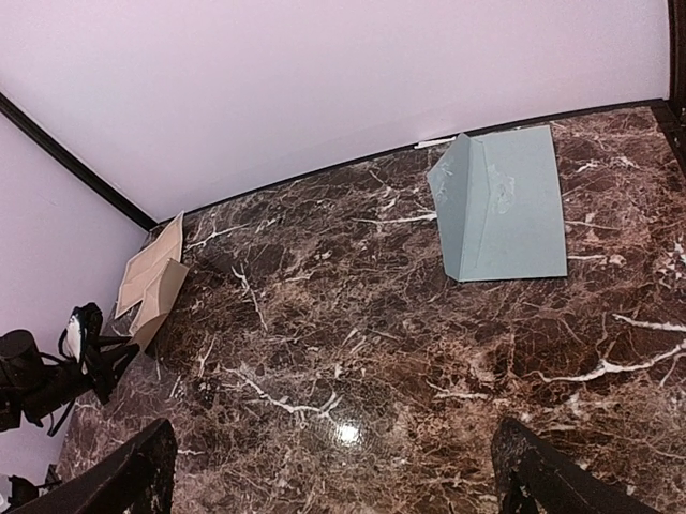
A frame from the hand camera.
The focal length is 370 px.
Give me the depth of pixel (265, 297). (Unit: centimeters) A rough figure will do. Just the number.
51
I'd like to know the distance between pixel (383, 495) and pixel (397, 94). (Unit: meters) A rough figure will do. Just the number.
0.49
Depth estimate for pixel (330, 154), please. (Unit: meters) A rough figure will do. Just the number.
0.61
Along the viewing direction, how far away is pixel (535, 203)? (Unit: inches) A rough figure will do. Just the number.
14
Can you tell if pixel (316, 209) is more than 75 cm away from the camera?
No
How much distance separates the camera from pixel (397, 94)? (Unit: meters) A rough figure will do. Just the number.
0.48
